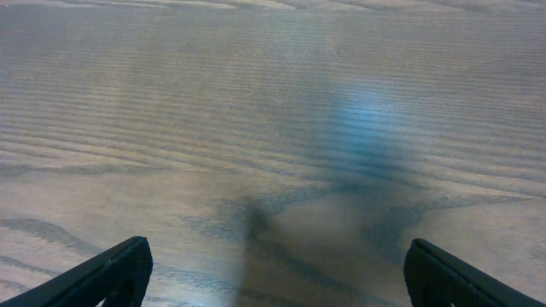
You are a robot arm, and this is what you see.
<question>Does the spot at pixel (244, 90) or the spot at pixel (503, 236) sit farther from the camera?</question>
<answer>the spot at pixel (244, 90)</answer>
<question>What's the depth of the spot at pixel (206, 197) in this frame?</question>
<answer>19.8 centimetres</answer>
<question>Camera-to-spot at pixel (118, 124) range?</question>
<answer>23.1 centimetres</answer>
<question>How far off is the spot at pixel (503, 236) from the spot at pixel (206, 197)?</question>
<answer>19.6 centimetres</answer>
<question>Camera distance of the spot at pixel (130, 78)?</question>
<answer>25.2 centimetres</answer>
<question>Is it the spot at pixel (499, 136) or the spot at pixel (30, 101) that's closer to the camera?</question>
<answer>the spot at pixel (499, 136)</answer>
